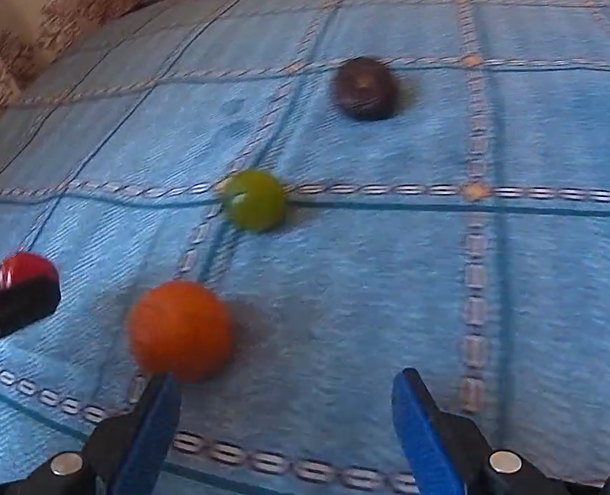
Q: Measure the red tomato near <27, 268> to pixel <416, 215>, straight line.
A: around 0.17 meters
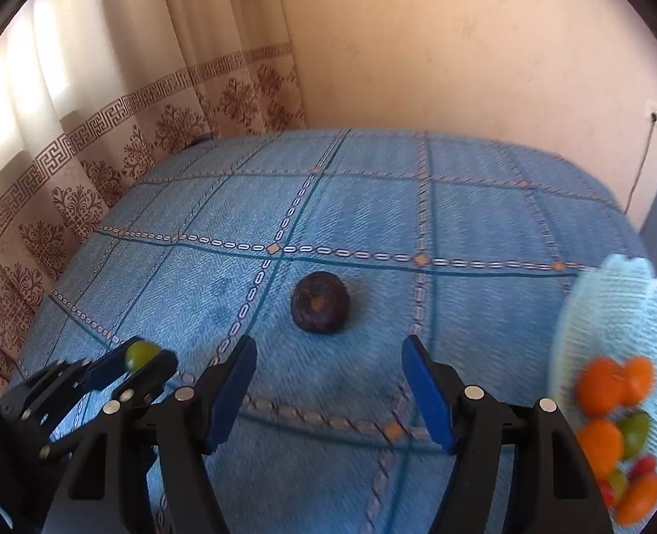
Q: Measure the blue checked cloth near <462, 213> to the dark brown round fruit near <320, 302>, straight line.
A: around 0.17 meters
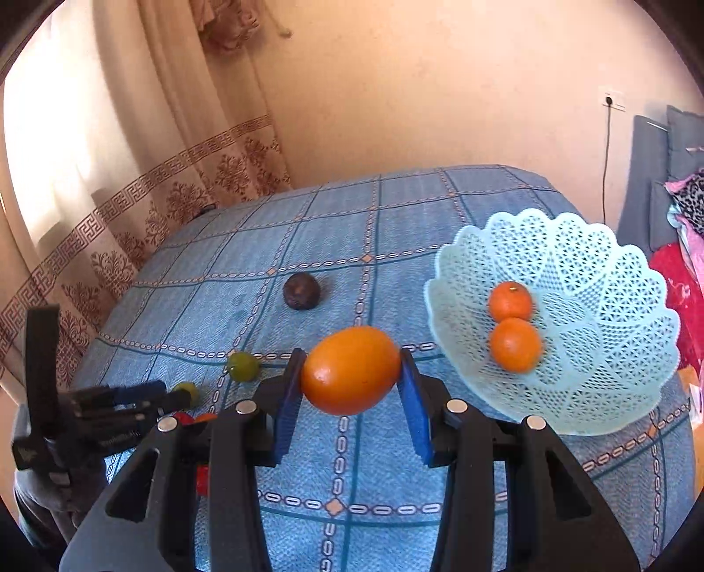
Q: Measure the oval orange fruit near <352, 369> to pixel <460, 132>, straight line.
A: around 1.11 meters
